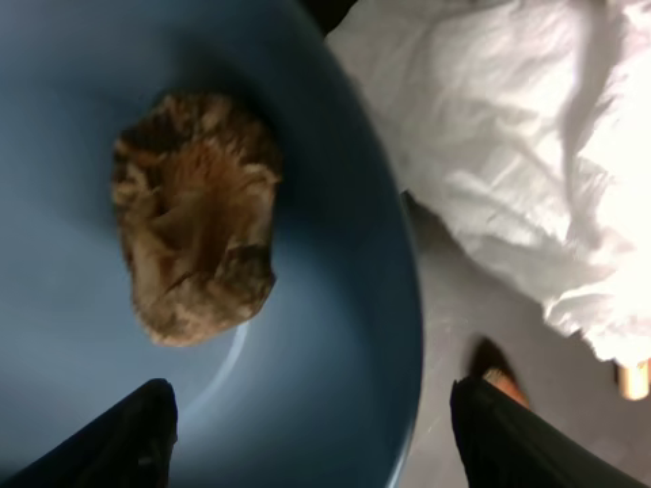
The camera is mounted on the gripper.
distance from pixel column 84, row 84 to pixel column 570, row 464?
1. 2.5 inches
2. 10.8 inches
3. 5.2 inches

3. 5.2 inches

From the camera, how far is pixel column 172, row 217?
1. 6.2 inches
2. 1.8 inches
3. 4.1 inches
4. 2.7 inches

3. 4.1 inches

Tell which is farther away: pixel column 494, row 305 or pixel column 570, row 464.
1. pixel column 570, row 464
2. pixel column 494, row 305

2. pixel column 494, row 305

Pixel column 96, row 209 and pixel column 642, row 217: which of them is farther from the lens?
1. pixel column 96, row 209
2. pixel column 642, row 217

1. pixel column 96, row 209

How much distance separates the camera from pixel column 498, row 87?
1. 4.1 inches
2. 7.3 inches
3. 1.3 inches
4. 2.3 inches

1. 4.1 inches

